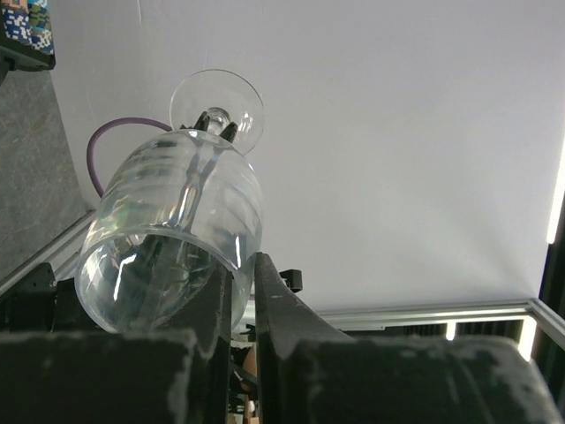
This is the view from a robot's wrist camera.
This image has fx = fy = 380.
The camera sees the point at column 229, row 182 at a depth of 153 millimeters.
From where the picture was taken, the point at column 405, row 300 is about 861 millimeters away.
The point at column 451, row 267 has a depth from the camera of 834 millimeters.
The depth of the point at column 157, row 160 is 149 millimeters.
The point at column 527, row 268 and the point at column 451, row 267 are 158 millimeters apart.
